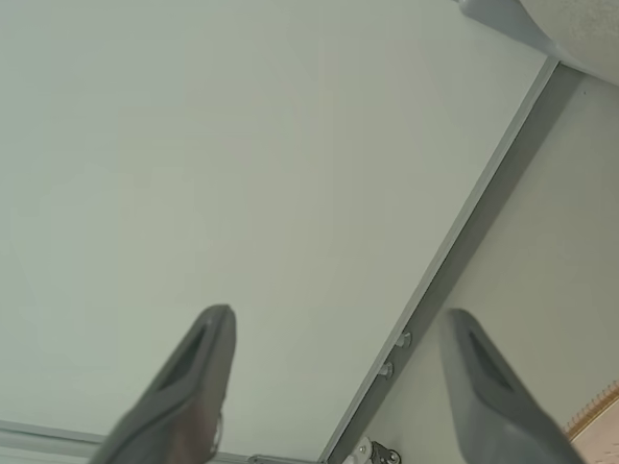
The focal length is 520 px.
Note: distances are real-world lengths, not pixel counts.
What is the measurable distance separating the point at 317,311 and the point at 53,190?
18.29 inches

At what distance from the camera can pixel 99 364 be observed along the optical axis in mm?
916

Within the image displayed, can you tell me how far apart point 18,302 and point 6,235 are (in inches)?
5.06

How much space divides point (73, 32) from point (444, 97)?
19.66 inches

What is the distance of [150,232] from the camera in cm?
80.3

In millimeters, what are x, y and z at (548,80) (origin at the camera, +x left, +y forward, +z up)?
(-358, 779, 225)

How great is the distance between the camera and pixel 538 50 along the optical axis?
0.718m

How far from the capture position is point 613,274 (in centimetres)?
61.1

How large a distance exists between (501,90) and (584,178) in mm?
172

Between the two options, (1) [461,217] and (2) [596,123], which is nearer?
(2) [596,123]

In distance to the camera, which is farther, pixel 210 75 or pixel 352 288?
pixel 352 288

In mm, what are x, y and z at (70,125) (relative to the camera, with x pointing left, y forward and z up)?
(326, 715, 144)

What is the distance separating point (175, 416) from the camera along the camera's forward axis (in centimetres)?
8.0

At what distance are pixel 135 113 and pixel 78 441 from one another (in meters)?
0.679

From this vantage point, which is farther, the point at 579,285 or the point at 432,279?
the point at 432,279

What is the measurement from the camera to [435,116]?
0.764 metres

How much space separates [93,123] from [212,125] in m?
0.161

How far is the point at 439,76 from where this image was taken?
28.96 inches

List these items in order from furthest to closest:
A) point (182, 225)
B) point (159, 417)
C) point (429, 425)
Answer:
point (429, 425), point (182, 225), point (159, 417)

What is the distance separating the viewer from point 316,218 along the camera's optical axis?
0.824 meters

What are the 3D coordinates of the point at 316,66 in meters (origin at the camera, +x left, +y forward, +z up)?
(-0.010, 0.712, 0.222)

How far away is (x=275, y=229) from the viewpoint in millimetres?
825

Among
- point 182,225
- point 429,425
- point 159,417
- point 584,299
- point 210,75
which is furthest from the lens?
point 429,425
